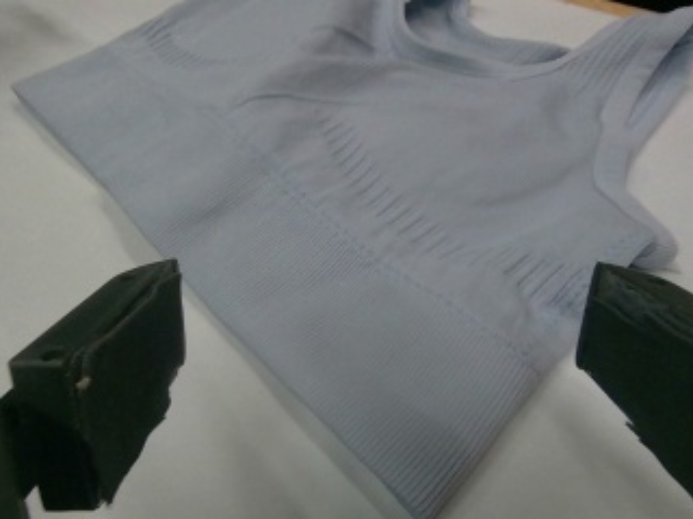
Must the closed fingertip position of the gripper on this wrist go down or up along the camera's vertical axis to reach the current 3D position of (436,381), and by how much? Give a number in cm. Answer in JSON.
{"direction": "down", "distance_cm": 2.9}

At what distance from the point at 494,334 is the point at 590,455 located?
0.04 meters

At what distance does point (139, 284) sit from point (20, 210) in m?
0.17

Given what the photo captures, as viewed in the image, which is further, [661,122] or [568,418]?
[661,122]

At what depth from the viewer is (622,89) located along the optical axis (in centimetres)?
26.8

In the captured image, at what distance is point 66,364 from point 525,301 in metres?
0.14

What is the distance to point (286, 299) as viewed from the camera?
0.17 meters

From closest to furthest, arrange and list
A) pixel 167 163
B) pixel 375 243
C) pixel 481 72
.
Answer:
pixel 375 243 → pixel 167 163 → pixel 481 72

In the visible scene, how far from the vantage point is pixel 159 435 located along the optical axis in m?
0.14

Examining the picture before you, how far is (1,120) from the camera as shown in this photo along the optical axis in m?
0.27

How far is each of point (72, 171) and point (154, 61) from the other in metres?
0.09

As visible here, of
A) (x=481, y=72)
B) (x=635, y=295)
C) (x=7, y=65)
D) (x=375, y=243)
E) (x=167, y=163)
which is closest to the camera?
(x=635, y=295)

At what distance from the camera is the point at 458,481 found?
5.00 inches

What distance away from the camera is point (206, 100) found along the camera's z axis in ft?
0.78

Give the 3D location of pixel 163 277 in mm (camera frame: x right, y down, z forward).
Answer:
(-33, 3, 85)

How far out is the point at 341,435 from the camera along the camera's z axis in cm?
13.6

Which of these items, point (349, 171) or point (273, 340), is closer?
point (273, 340)

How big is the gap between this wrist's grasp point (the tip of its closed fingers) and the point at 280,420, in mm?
56

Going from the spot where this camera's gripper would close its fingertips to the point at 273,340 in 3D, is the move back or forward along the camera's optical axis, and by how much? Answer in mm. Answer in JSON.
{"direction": "forward", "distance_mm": 44}

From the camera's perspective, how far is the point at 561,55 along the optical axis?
291 millimetres

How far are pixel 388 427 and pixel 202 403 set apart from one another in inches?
2.27

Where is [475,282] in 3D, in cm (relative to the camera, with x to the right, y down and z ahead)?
(4.6, 0.8, 17.1)

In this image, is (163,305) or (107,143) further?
(107,143)

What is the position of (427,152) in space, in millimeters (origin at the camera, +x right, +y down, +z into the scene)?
(36, -48, 210)

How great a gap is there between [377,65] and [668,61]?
17.4cm

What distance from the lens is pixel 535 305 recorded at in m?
0.16

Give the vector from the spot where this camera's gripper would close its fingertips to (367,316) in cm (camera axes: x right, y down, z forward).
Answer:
(0.1, 1.1, 4.8)
